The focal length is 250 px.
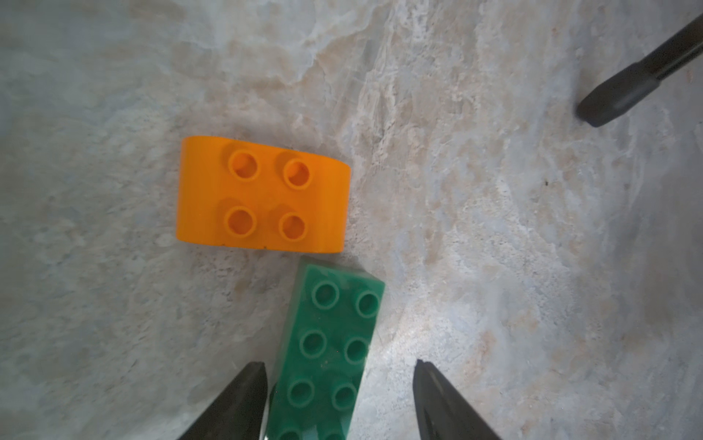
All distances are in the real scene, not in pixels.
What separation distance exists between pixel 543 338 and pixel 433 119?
132 mm

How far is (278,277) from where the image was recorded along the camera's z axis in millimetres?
94

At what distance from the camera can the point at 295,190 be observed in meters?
0.08

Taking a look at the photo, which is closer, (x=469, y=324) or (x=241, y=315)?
(x=241, y=315)

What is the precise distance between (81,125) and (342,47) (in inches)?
3.56

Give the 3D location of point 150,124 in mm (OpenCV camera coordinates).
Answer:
(-62, -33, 80)

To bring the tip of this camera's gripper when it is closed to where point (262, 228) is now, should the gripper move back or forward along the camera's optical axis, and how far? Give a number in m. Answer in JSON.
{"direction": "back", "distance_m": 0.019}

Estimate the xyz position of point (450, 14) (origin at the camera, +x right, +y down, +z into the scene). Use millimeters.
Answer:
(47, -89, 107)

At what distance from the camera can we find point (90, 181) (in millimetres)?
77

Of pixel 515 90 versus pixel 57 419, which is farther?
pixel 515 90

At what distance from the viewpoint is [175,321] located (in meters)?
0.09

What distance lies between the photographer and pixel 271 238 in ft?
0.25

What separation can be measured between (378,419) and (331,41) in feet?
0.50

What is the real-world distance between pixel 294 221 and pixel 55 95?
78mm

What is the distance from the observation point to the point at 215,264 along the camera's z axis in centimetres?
8.8

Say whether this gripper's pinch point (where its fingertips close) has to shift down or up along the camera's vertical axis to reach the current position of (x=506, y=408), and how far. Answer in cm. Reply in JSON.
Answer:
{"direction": "down", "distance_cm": 4.2}

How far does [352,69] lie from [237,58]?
43 mm

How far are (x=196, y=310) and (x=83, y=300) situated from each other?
3.3 centimetres

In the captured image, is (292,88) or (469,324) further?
(469,324)

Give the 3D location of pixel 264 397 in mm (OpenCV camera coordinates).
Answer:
(-28, 57, 90)

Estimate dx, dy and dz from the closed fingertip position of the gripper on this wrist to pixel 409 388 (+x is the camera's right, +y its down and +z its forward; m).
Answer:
(0.032, 0.019, 0.021)

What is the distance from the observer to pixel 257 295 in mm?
93

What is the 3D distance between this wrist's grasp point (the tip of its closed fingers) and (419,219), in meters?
0.07

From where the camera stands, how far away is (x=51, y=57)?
71 millimetres

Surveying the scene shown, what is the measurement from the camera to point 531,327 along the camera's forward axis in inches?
5.42
